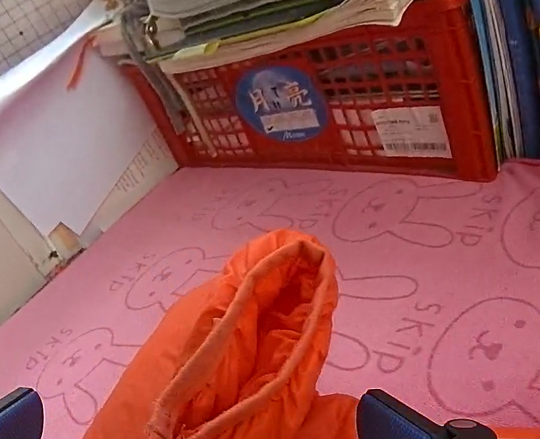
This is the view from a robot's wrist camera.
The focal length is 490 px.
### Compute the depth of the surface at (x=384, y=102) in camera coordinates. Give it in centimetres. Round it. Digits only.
35

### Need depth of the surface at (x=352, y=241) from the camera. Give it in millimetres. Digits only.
330

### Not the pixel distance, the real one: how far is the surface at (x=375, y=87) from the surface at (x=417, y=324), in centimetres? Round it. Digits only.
18

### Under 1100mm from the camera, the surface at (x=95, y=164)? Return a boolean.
true

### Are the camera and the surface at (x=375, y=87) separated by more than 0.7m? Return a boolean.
false

